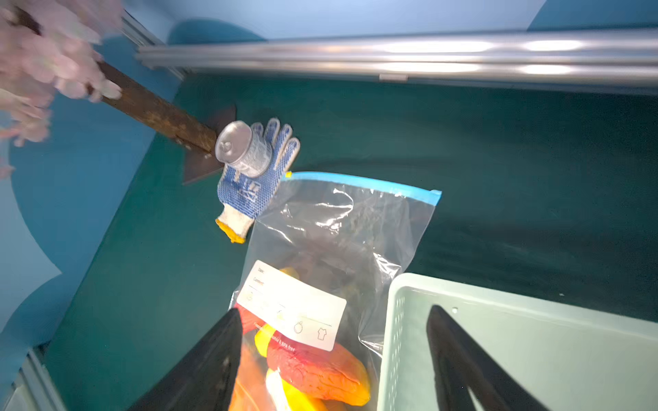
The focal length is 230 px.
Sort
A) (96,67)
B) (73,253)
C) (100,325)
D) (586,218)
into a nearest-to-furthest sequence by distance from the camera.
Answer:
(586,218) → (96,67) → (100,325) → (73,253)

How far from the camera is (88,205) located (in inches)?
21.82

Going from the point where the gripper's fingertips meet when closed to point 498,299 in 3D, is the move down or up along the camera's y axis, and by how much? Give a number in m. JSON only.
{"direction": "down", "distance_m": 0.030}

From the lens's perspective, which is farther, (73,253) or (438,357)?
(73,253)

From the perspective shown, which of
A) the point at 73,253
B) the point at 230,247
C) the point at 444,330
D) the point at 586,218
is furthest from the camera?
the point at 73,253

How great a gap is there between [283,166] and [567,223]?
378 mm

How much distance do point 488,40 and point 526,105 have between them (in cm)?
10.5

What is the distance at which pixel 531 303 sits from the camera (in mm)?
179

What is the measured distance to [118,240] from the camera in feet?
1.787

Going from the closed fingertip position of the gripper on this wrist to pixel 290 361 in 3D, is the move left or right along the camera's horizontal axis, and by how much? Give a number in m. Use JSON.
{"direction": "left", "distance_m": 0.042}

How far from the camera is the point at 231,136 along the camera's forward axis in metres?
0.394

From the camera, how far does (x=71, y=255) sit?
1.811 feet

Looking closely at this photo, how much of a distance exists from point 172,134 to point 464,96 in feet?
1.618

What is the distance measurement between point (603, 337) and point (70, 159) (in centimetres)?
89.4

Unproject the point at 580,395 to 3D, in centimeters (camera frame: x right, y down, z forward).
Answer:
(22.2, 16.9, 20.5)

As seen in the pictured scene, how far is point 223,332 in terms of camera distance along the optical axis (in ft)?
0.266

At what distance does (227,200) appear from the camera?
1.397ft

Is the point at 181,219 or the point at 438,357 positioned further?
the point at 181,219

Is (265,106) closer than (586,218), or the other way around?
(586,218)

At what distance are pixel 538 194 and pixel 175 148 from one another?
2.270 feet

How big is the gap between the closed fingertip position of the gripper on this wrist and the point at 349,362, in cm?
19.9

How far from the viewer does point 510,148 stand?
28.7cm

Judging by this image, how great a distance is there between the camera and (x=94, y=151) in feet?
1.760

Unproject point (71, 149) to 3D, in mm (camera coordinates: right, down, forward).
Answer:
(-568, -86, 506)

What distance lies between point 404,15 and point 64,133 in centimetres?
69.4

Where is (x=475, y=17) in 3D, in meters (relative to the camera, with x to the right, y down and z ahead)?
(0.166, -0.185, 0.261)

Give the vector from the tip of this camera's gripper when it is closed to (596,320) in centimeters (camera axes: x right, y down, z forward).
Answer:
(18.8, 3.5, 6.8)
